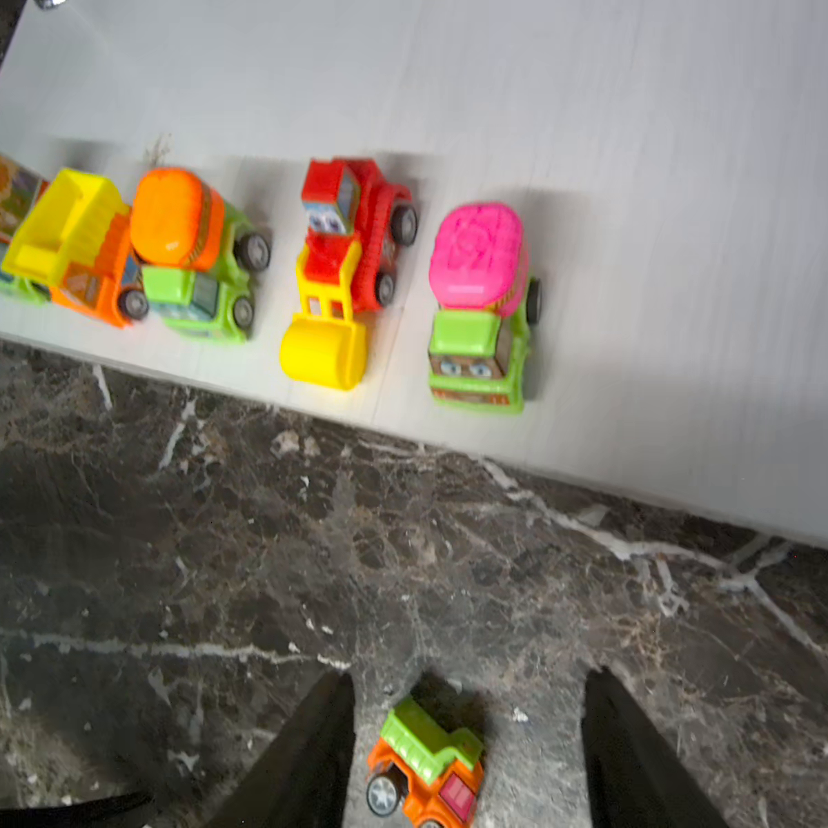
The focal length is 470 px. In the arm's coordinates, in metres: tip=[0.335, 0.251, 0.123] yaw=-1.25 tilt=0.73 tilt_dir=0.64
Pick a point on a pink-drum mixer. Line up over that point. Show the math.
Pink-drum mixer: pixel (475, 257)
Spot straight below the gripper: (533, 611)
Gap right in the image ~ 0.000 m
Gap up in the image ~ 0.096 m
Image right, in the arm's axes = (cos(yaw), sin(yaw)) = (cos(-1.25), sin(-1.25)) = (0.315, -0.949)
Image up, in the arm's axes = (-sin(yaw), cos(yaw)) = (0.949, 0.315)
Move = gap right * image right + gap up * image up = 0.000 * (0.315, -0.949) + 0.096 * (0.949, 0.315) = (0.091, 0.030) m
Target = tip + move = (0.335, 0.251) + (0.091, 0.030) = (0.426, 0.281) m
Distance to move = sqrt(0.091**2 + 0.030**2) = 0.096 m
Lined up before the move (within 0.02 m)? 0.096 >= 0.02, so no
